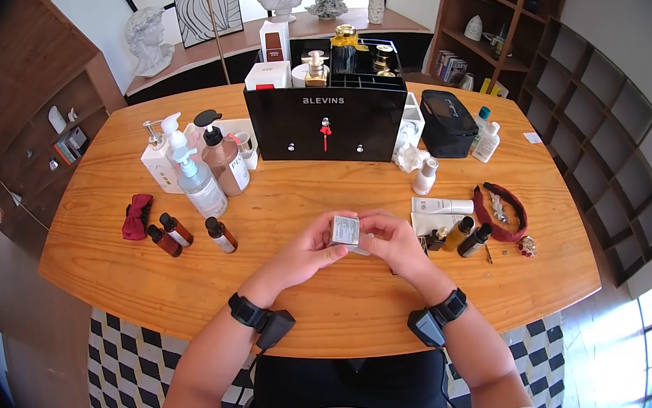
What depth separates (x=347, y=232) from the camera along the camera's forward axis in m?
0.340

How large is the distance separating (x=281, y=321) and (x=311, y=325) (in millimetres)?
72

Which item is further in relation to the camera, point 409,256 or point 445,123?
point 445,123

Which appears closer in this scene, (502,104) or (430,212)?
(430,212)

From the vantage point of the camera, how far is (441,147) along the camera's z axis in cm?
54.6

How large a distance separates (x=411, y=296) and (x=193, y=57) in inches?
82.70

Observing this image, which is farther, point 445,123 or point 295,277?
point 445,123

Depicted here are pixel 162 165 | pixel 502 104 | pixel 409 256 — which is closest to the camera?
pixel 409 256

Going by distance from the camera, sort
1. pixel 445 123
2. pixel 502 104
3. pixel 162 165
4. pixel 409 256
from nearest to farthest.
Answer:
pixel 409 256, pixel 162 165, pixel 445 123, pixel 502 104

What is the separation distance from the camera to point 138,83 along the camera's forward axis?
1.442m

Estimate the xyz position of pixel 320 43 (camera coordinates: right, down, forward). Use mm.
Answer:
(-17, -384, 512)

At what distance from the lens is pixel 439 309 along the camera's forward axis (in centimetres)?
31.6

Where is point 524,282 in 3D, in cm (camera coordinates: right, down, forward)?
(42.1, 17.2, 38.9)

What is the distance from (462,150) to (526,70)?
6.751 feet

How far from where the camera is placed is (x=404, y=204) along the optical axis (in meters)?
0.499

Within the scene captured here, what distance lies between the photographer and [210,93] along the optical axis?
78.6 centimetres

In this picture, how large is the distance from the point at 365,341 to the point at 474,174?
0.465 meters

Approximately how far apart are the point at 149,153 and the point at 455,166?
0.711 meters

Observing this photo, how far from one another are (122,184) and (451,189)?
0.865 metres

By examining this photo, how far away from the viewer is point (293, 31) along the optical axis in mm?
1969

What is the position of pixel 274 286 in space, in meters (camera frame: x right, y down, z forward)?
(-0.075, 0.118, 0.341)

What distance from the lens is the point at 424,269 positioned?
320mm

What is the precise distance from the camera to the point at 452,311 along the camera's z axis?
12.02 inches
